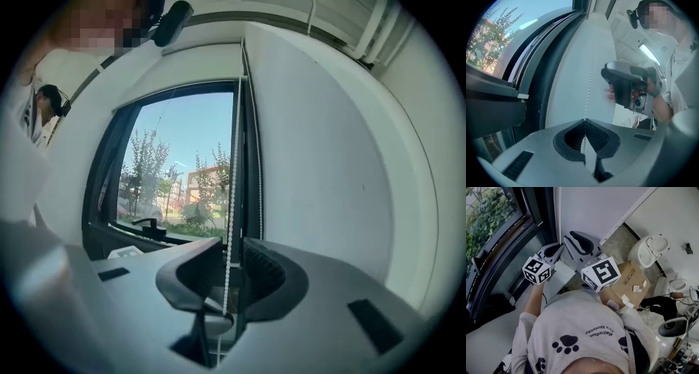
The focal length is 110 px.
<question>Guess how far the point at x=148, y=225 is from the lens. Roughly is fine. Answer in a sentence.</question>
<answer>Judging by eye, the point at x=148, y=225 is 15 in from the camera.</answer>
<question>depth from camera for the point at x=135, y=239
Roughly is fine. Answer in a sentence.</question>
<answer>Looking through the camera, the point at x=135, y=239 is about 11 in away.</answer>
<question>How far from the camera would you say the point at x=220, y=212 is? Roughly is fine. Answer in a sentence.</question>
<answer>In camera coordinates, the point at x=220, y=212 has a depth of 15 in.</answer>
